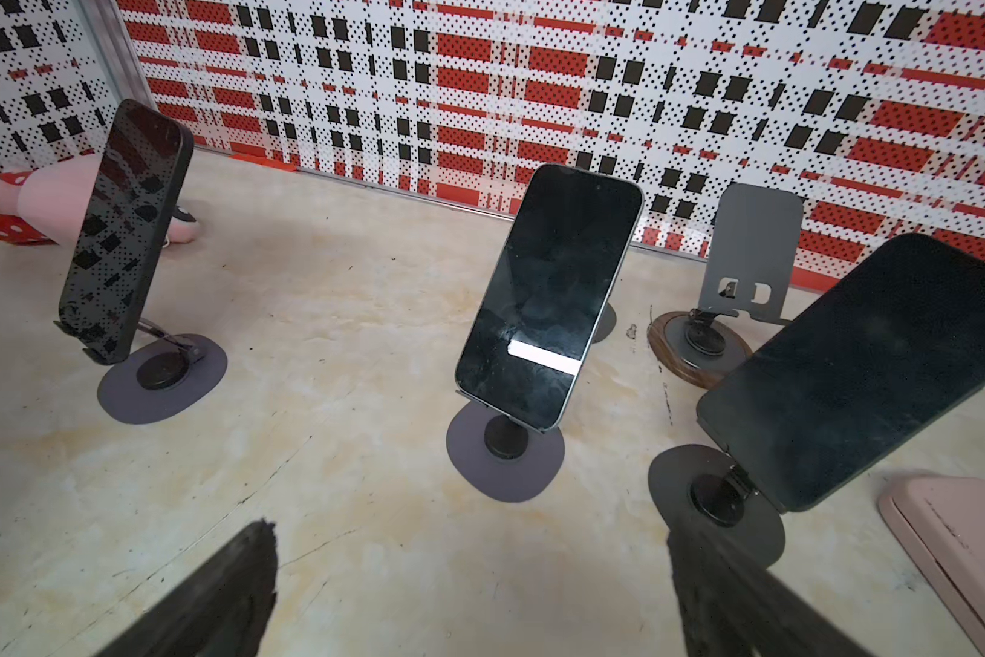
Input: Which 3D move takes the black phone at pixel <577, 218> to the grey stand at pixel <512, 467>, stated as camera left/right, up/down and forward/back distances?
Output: 3.5 centimeters left, 15.5 centimeters down, 4.0 centimeters forward
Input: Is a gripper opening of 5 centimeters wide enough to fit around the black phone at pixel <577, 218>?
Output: no
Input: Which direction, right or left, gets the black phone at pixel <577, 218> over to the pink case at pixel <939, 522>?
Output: right
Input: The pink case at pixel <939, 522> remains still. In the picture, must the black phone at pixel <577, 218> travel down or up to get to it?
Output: down
